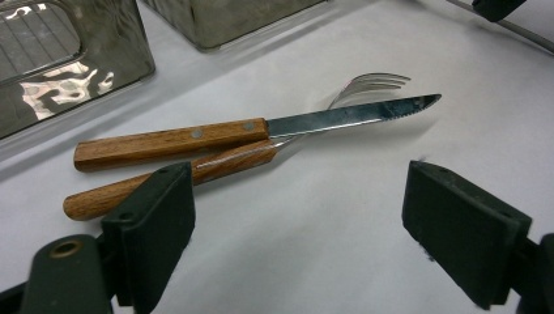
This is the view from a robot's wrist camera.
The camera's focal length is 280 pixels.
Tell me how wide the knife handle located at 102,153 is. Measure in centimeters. about 1.5 cm
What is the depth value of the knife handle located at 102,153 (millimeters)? about 141 mm
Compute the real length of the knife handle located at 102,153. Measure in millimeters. about 98 mm
